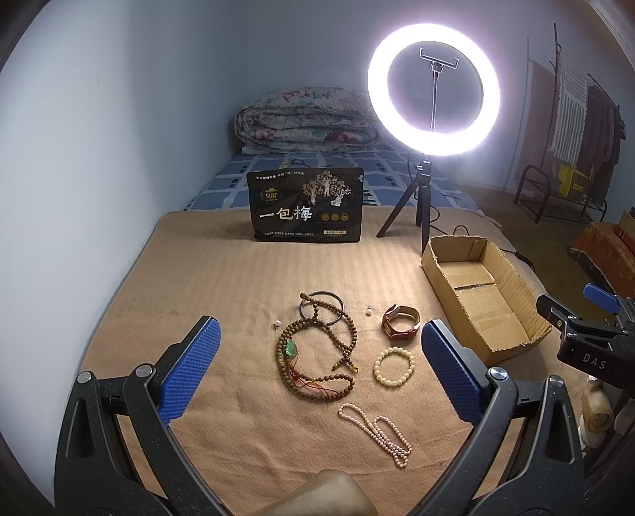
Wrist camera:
Tell me if point [460, 432] is nearer to the camera than 0.4m.

yes

Guess how far point [482, 205] is from the lens. In m, please. A rough figure will do.

It's about 1.50m away.

Between point [482, 205] and point [220, 448], what's the distance? In m, please. A rough figure will do.

I get 1.95m.

Would you say point [382, 447] or point [143, 96] is farther from the camera?

Probably point [143, 96].

How far do you reckon point [143, 96] is from point [460, 432]? In m, please. A rough figure will do.

About 0.90m.

farther from camera: point [220, 448] or point [303, 248]?

Point [303, 248] is the farther one.

